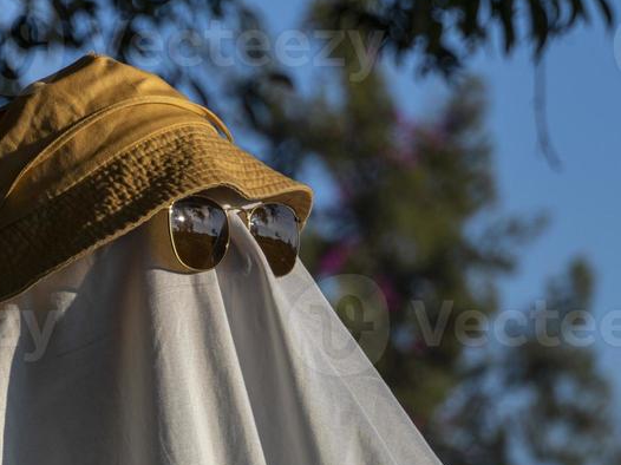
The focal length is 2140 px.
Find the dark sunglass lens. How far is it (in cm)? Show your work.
Pixel: (198, 233)
Opposite edges: (190, 197), (208, 269)
Span in the image = √((208 − 190)² + (269 − 197)²) = 74 px
Real span ≈ 5.4 cm
Distance = focal length × real span / span in the image = 2140 × 5.4 / 74 = 156.2 cm
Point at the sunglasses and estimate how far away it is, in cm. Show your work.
Pixel: (211, 235)
Opposite edges: (156, 231), (299, 234)
Span in the image = √((299 − 156)² + (234 − 231)²) = 143 px
Real span ≈ 10.4 cm
Distance = focal length × real span / span in the image = 2140 × 10.4 / 143 = 155.6 cm
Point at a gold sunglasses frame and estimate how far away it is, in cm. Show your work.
Pixel: (227, 211)
Opposite edges: (168, 233), (299, 222)
Span in the image = √((299 − 168)² + (233 − 222)²) = 131 px
Real span ≈ 9.9 cm
Distance = focal length × real span / span in the image = 2140 × 9.9 / 131 = 161.7 cm
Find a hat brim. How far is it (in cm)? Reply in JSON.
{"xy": [109, 214], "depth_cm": 152.3}
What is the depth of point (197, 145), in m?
1.569
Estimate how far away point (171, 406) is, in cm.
149.7
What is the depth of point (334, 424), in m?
1.567
